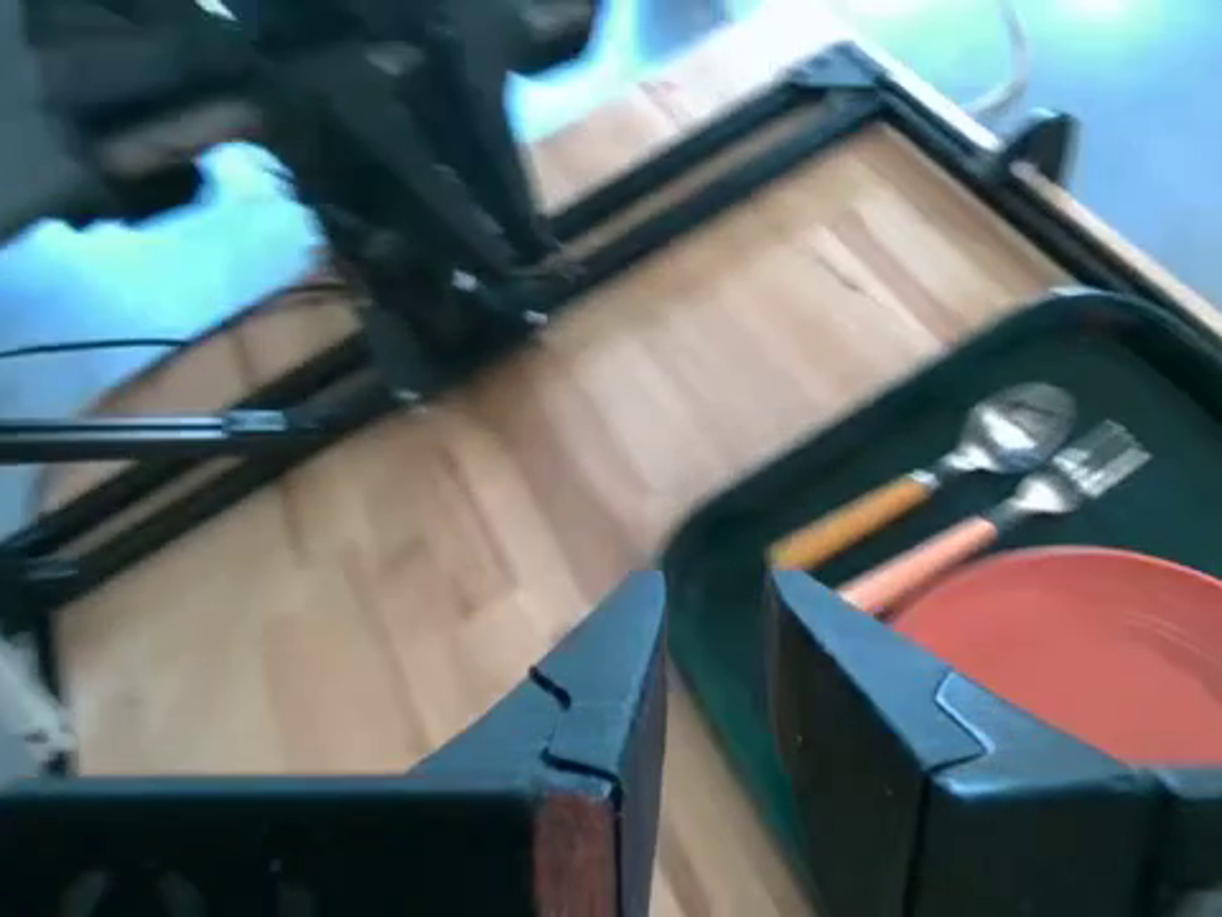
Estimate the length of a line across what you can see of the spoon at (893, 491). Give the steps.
Actual size ≈ 19.5 cm
Edge pixels: (773, 552), (1074, 401)
Size in pixels = √((1074 − 773)² + (552 − 401)²) = 337 px
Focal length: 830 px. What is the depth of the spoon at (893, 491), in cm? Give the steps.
Depth = focal length × actual size ÷ size in pixels = 830 × 19.5 ÷ 337 = 48.0 cm
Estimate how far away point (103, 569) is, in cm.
60.5
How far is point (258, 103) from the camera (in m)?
0.23
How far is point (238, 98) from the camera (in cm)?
23.3
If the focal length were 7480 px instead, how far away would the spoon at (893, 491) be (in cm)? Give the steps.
Depth = focal length × actual size ÷ size in pixels = 7480 × 19.5 ÷ 337 = 432.8 cm
